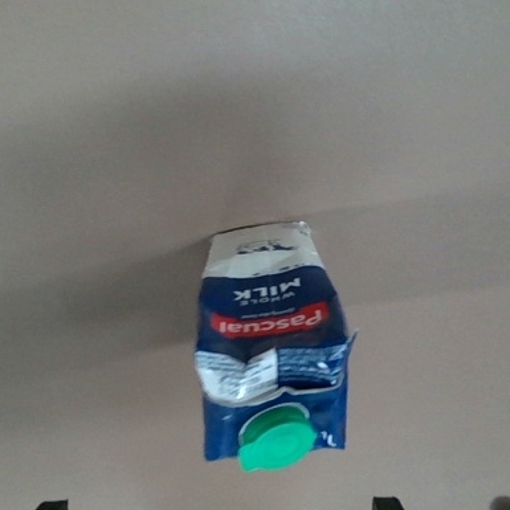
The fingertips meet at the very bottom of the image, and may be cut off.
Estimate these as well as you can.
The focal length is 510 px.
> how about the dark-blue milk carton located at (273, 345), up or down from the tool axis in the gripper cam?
up
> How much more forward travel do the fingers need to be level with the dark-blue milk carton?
about 5.7cm
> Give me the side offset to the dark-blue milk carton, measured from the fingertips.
1.9cm right
